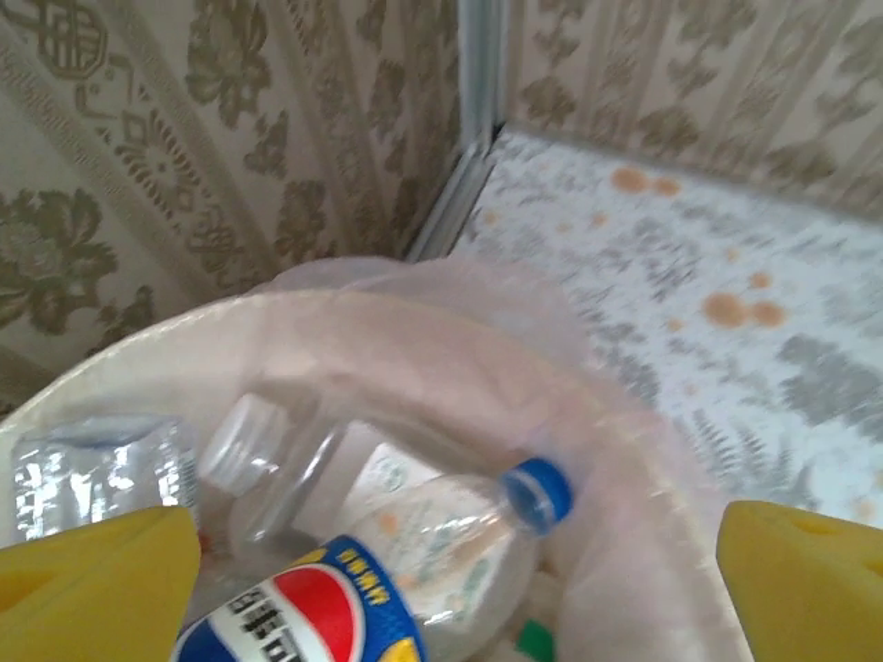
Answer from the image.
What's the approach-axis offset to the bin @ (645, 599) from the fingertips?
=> About 5.3 cm
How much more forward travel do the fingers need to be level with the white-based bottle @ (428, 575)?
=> About 9.6 cm
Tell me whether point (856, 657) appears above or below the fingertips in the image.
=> Below
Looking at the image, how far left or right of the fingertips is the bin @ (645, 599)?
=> 6.5 cm to the right
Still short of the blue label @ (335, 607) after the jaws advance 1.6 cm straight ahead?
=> Yes
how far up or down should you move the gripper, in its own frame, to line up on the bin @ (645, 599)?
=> 8.7 cm down
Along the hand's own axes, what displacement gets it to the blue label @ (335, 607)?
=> 3.5 cm to the left, 7.4 cm down, 4.0 cm forward
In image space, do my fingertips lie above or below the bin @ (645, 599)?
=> Above
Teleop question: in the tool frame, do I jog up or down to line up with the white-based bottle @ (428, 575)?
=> Down
